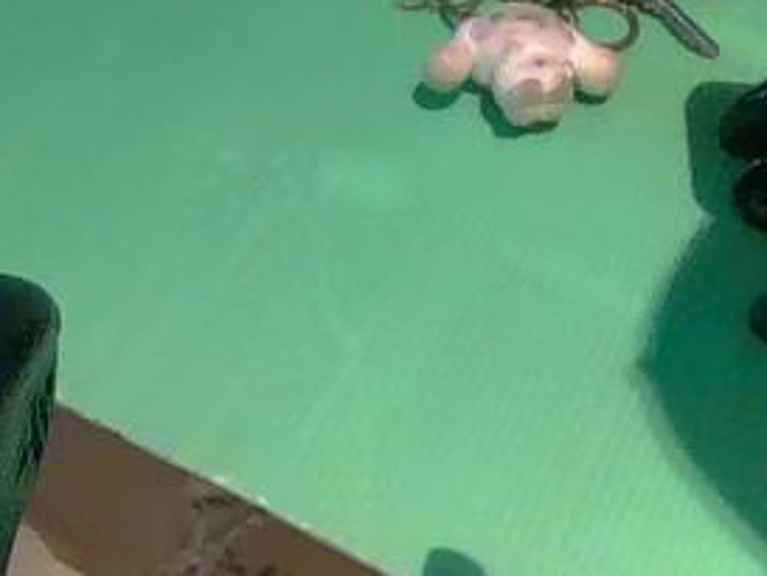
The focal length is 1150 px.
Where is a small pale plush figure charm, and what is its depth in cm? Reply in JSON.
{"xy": [518, 49], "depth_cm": 31.2}
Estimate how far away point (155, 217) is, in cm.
31.0
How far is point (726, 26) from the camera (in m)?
0.334
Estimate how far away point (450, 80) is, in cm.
32.3
